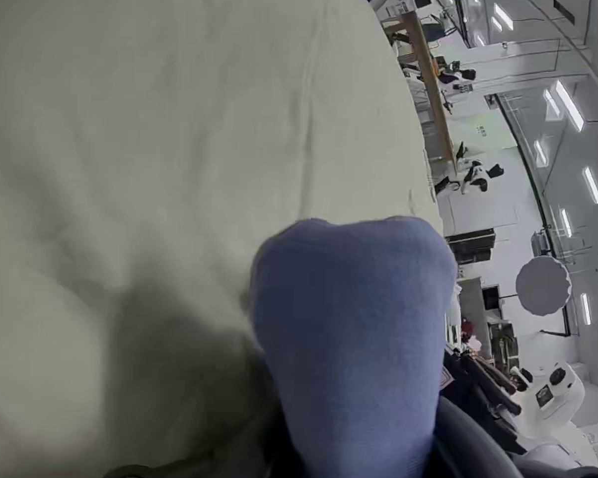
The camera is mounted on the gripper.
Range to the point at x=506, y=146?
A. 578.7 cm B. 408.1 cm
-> B
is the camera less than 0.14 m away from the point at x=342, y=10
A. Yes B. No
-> B
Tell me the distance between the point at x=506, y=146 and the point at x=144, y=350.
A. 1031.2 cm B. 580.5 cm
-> B
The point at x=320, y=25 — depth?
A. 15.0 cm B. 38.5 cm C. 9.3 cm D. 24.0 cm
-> D
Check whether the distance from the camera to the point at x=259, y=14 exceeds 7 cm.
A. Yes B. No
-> A
